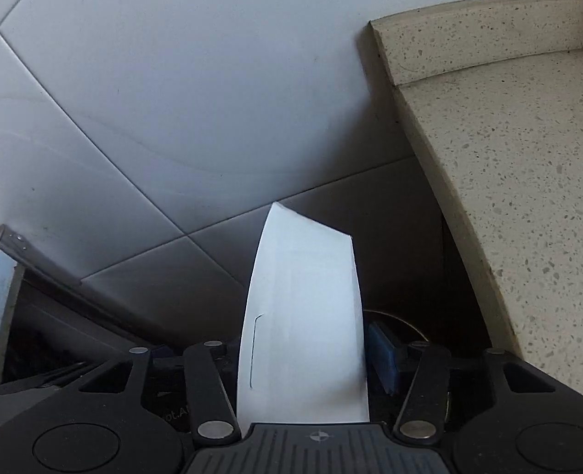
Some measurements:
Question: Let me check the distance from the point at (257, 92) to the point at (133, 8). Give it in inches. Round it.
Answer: 4 inches

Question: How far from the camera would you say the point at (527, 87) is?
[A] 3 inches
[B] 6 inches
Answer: [B] 6 inches

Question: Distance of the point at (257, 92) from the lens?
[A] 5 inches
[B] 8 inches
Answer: [B] 8 inches

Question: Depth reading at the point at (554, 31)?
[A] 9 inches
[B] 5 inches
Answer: [B] 5 inches

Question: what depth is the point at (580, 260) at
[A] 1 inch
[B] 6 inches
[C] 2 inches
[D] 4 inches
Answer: [D] 4 inches

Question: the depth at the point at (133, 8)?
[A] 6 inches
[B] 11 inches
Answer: [A] 6 inches

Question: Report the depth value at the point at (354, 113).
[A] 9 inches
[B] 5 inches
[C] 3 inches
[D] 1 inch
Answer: [A] 9 inches

